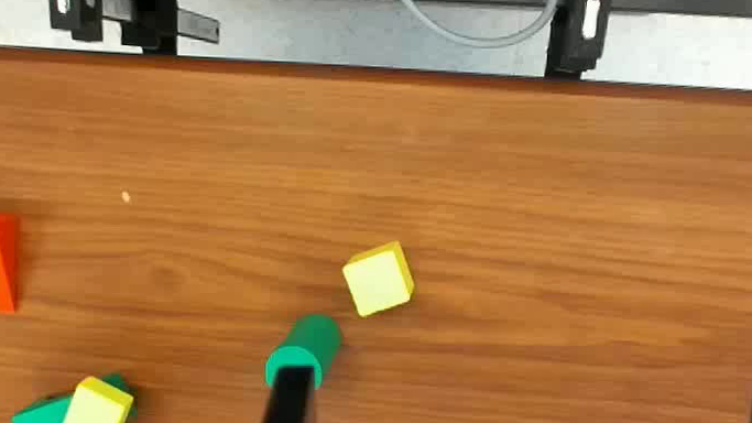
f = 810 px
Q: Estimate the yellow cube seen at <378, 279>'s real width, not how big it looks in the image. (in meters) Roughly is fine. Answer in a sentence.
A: The width across the yellow cube seen at <378, 279> works out to 0.03 meters.
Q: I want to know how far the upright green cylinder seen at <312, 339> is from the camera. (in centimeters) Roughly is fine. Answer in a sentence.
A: The upright green cylinder seen at <312, 339> sits 43 centimeters from the camera.
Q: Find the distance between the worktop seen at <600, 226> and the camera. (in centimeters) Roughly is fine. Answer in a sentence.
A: In this image, the depth of the worktop seen at <600, 226> is roughly 43 centimeters.
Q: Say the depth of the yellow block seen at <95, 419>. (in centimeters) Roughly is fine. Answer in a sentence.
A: In camera coordinates, the yellow block seen at <95, 419> has a depth of 46 centimeters.
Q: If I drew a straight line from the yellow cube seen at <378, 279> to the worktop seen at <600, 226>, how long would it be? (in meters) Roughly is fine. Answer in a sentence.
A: distance from the yellow cube seen at <378, 279> to the worktop seen at <600, 226> is roughly 0.12 meters
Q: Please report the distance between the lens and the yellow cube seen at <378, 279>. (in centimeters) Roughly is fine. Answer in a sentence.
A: From the lens, the yellow cube seen at <378, 279> is about 43 centimeters away.
